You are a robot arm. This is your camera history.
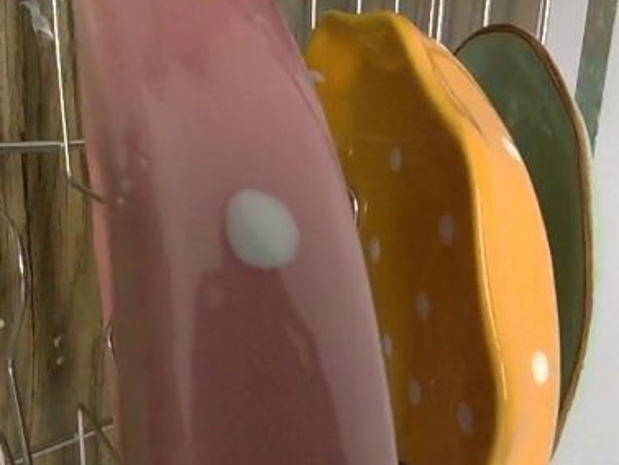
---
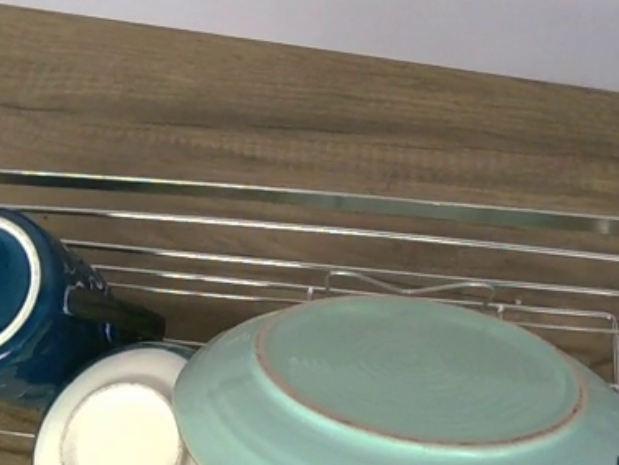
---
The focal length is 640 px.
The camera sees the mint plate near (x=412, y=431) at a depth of 21cm.
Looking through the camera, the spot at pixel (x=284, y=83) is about 47cm away.
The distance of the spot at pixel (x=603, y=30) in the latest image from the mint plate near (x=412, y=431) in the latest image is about 31cm.
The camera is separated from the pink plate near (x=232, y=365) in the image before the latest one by 6cm.
